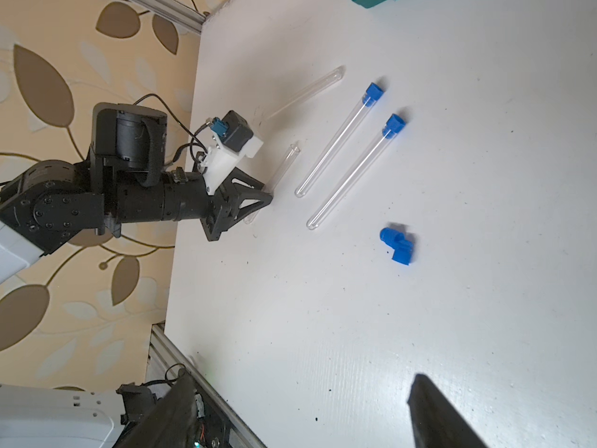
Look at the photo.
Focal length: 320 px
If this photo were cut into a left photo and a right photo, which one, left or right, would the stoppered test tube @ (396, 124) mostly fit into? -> Right.
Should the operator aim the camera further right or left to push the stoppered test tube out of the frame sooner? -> Left.
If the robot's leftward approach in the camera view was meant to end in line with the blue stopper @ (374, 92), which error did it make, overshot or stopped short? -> Overshot.
